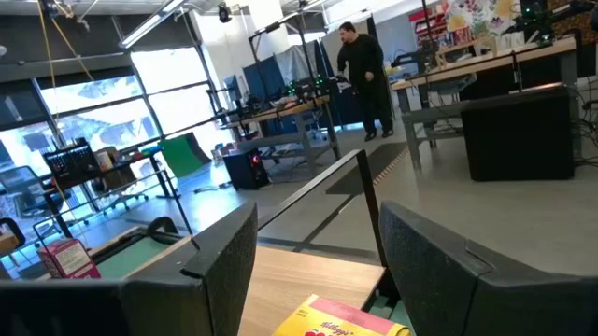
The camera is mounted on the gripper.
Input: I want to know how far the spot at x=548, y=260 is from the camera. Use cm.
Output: 135.7 cm
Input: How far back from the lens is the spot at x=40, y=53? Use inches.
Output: 152.9 in
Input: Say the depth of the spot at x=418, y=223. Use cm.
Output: 8.5 cm
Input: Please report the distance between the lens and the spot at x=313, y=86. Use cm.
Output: 318.0 cm
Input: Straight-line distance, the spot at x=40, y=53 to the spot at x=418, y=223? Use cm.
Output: 529.1 cm
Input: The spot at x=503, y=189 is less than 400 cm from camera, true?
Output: Yes
